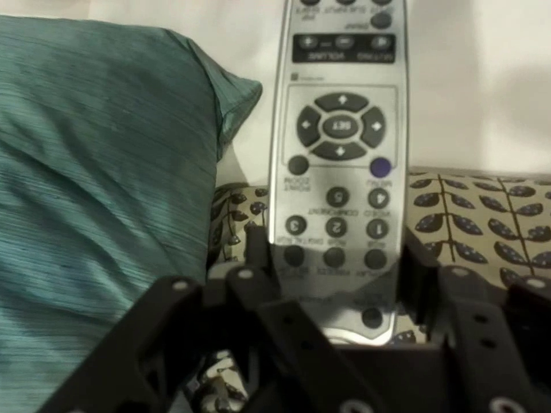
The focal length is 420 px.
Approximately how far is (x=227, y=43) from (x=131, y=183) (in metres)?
0.144

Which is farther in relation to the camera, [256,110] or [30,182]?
[256,110]

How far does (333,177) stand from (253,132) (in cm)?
21.3

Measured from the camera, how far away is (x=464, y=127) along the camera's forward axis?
0.326 meters

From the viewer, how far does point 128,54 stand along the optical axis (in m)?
0.308

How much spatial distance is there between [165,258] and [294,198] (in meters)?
0.152

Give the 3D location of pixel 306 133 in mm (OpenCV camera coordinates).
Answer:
(11, -26, 153)

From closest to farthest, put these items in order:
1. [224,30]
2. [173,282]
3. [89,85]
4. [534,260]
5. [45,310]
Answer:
[173,282]
[45,310]
[534,260]
[89,85]
[224,30]

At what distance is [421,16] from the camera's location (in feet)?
1.015

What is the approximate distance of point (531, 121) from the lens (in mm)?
317

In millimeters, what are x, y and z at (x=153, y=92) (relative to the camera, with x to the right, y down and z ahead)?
(-90, -84, 305)

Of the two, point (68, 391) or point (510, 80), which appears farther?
point (510, 80)

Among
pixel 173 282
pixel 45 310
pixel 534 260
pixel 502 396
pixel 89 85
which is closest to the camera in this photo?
pixel 502 396

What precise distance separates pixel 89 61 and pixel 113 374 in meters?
0.270

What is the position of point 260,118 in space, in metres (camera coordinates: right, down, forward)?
(-0.013, -0.073, 0.351)

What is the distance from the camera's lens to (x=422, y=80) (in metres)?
0.321

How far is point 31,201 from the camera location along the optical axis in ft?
0.793

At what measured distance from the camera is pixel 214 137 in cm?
34.2

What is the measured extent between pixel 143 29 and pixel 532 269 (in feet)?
1.050

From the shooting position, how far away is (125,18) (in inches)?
13.63

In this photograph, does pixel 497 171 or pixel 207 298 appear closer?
pixel 207 298

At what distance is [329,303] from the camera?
0.498ft
